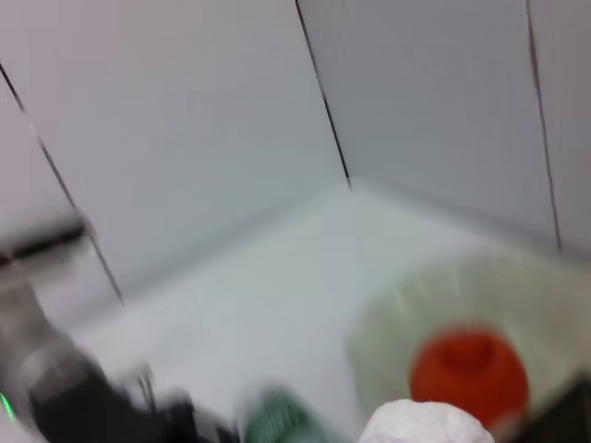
**Question:** Find an orange and give the pixel. If it isn't there, say "can't see it".
**Answer:** column 470, row 374

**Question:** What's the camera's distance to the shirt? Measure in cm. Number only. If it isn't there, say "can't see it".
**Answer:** can't see it

